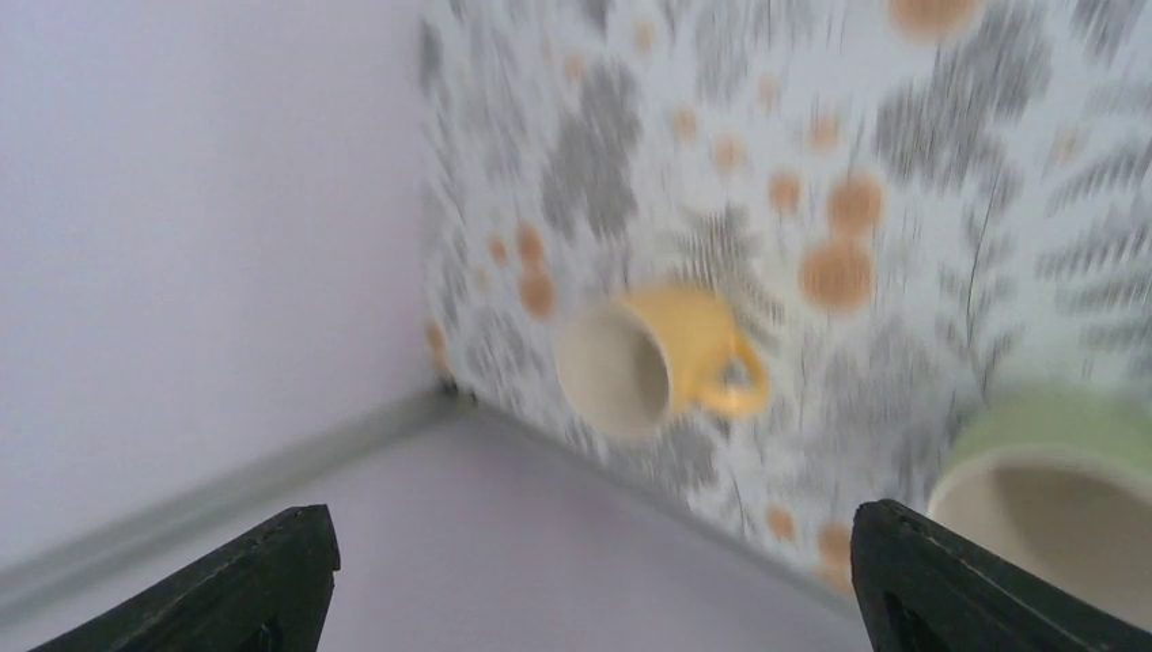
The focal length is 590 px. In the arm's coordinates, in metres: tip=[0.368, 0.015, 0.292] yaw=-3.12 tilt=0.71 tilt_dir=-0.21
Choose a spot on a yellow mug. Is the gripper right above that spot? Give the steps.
Yellow mug: pixel (682, 332)
Going straight down, the gripper lands at: (941, 265)
Error right in the picture ≈ -0.102 m
Error up in the picture ≈ -0.034 m
Picture right, in the arm's axes = (cos(yaw), sin(yaw)) = (cos(-3.12), sin(-3.12)) = (-1.000, -0.022)
Picture up, in the arm's axes = (-sin(yaw), cos(yaw)) = (0.022, -1.000)
Move = error right × picture right + error up × picture up = -0.102 × (-1.000, -0.022) + (-0.034) × (0.022, -1.000) = (0.101, 0.036) m
Target = tip + move = (0.368, 0.015) + (0.101, 0.036) = (0.469, 0.051) m
Length of the move = √(0.101² + 0.036²) = 0.107 m
Lined up (within 0.02 m)? 0.107 ≥ 0.02, so no
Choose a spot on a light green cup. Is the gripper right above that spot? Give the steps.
Light green cup: pixel (1042, 492)
Going straight down, the gripper lands at: (941, 265)
Error right in the picture ≈ 0.060 m
Error up in the picture ≈ -0.104 m
Picture right, in the arm's axes = (cos(yaw), sin(yaw)) = (cos(-3.12), sin(-3.12)) = (-1.000, -0.022)
Picture up, in the arm's axes = (-sin(yaw), cos(yaw)) = (0.022, -1.000)
Move = error right × picture right + error up × picture up = 0.060 × (-1.000, -0.022) + (-0.104) × (0.022, -1.000) = (-0.062, 0.103) m
Target = tip + move = (0.368, 0.015) + (-0.062, 0.103) = (0.306, 0.118) m
Length of the move = √((-0.062)² + 0.103²) = 0.120 m
Lined up (within 0.02 m)? 0.120 ≥ 0.02, so no
